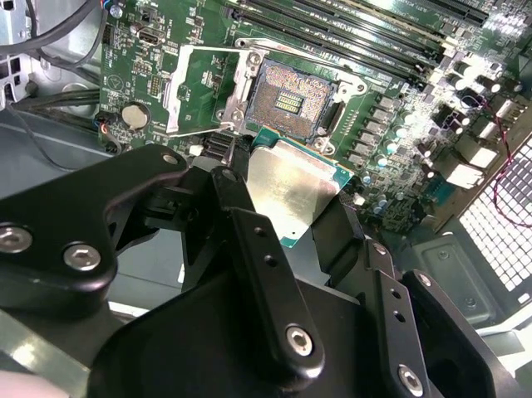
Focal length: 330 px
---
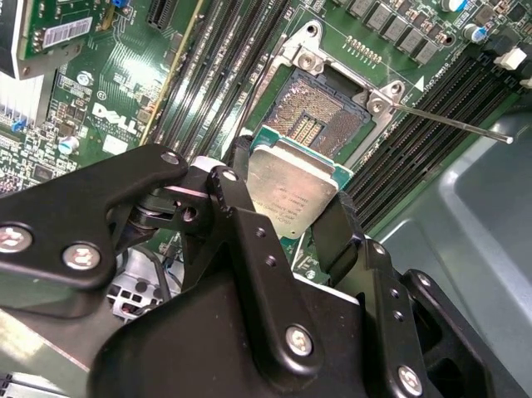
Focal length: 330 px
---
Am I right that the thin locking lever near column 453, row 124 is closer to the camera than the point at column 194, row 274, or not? no
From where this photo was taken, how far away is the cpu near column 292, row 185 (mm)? around 147 millimeters
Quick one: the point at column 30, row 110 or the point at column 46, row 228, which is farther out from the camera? the point at column 30, row 110
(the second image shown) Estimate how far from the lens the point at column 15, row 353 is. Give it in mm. around 58 millimeters
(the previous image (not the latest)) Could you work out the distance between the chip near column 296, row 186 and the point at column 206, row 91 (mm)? around 145 millimeters
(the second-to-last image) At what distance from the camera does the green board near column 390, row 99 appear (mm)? around 248 millimeters
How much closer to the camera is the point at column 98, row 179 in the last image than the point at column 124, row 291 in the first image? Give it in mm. 234 millimeters
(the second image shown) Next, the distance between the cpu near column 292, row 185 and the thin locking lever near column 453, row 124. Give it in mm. around 73 millimeters
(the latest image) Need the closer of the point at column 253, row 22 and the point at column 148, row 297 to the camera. the point at column 253, row 22
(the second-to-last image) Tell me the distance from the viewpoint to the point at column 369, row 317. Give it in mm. around 88 millimeters
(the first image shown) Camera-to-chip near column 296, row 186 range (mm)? around 146 millimeters
